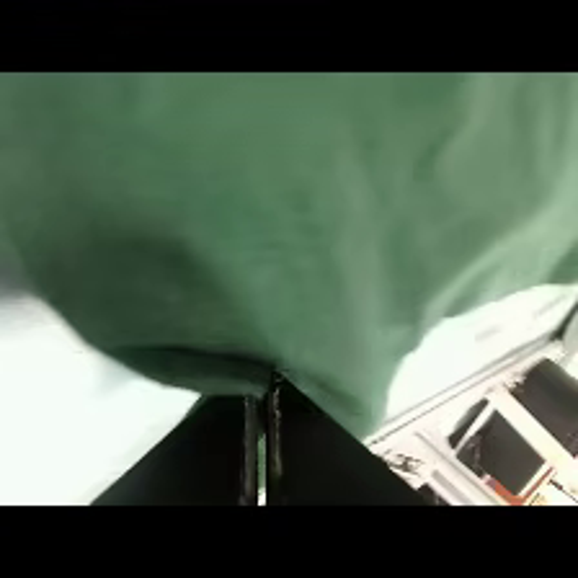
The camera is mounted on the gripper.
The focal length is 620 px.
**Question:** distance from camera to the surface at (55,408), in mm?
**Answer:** 176 millimeters

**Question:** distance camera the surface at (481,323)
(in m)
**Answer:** 0.450 meters

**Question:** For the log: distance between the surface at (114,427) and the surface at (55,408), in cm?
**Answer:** 3.0 centimeters

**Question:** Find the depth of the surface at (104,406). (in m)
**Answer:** 0.192 meters

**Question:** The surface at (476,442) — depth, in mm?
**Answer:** 618 millimeters

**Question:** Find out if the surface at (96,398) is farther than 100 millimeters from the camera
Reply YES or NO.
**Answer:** YES

